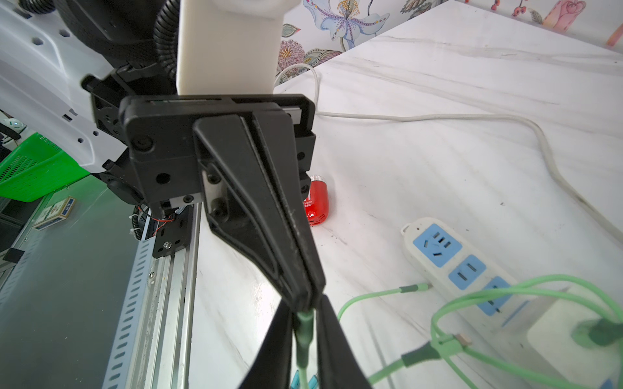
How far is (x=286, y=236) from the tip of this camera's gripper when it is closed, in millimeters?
39

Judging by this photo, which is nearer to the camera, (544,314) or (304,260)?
(304,260)

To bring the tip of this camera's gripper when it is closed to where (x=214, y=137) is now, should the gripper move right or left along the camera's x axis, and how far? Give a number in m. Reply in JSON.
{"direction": "left", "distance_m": 0.036}

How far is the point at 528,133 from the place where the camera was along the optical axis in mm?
290

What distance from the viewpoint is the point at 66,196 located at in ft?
2.12

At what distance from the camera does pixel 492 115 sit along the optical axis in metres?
0.32

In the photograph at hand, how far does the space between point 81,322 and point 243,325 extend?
0.32 m

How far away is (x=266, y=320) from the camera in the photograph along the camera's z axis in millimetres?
272

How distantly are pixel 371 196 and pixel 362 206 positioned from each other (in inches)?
0.82

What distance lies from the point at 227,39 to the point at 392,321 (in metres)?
0.27

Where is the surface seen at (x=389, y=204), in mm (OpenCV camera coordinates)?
(118, 23, 302)

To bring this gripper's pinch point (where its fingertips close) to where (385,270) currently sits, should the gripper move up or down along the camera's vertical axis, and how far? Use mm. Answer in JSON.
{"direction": "down", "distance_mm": 42}

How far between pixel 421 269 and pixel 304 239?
0.689 feet

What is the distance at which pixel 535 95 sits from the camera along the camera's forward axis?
317 mm

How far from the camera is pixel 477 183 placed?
27.7 centimetres

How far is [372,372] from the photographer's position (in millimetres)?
213

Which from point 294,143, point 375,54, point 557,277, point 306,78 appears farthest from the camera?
point 306,78

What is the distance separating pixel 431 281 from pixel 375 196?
123 mm

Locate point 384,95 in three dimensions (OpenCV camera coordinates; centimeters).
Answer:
(15.8, -16.6, 42.6)

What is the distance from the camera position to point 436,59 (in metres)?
0.43

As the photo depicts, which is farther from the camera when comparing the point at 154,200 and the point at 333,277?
the point at 333,277

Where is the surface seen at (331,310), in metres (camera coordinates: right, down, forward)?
(0.011, 0.045, 0.084)

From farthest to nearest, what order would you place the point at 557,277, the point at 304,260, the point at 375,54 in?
the point at 375,54 > the point at 557,277 > the point at 304,260

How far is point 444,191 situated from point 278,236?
11.26 inches

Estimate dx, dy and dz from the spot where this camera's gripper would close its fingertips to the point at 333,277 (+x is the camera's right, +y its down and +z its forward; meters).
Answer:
(0.035, 0.056, 0.177)

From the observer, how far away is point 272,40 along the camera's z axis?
110 mm

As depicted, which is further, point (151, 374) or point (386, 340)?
point (151, 374)
